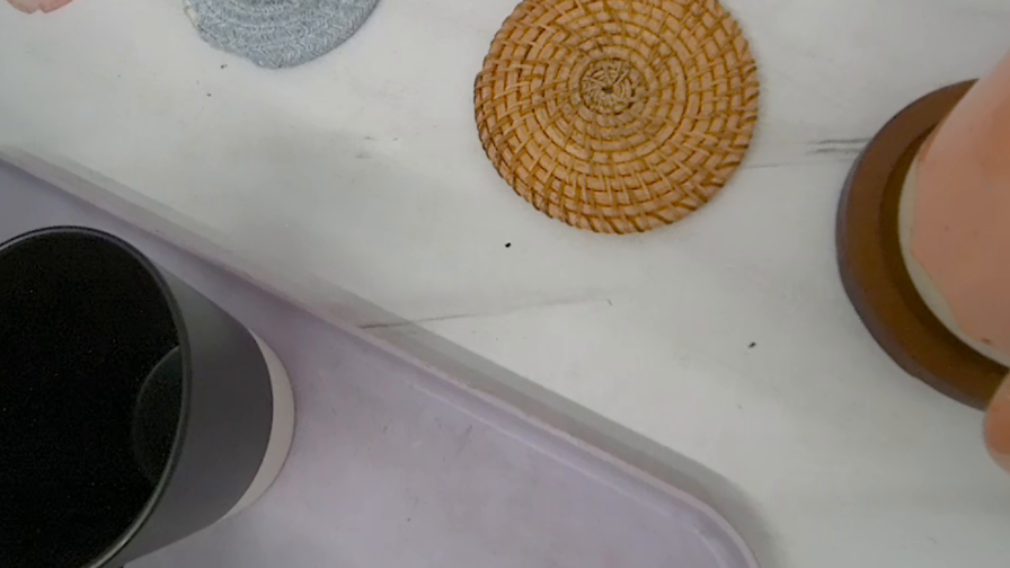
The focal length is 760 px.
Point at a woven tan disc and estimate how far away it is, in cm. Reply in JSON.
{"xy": [617, 77], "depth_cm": 29.9}
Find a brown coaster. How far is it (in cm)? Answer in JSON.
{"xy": [895, 312], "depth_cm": 25.2}
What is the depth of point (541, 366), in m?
0.28
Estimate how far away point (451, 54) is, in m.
0.32
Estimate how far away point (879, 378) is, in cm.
25.7
